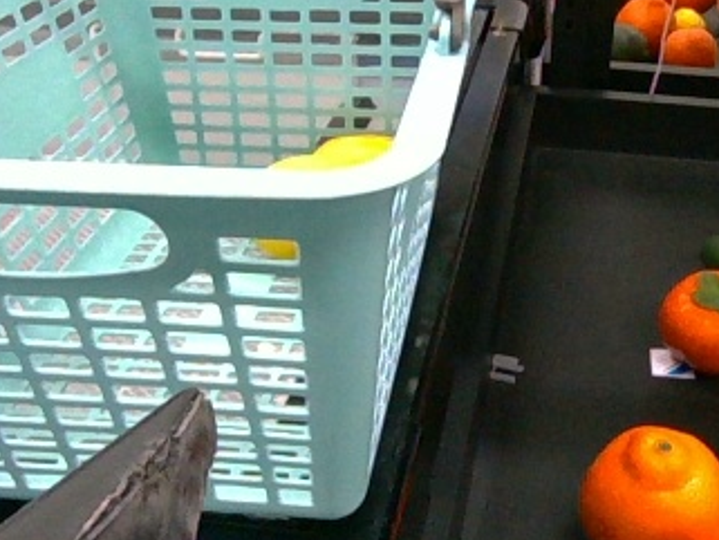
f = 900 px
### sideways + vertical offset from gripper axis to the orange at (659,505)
9.0 centimeters to the right; 32.2 centimeters down

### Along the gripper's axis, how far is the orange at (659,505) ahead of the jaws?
29.2 centimeters

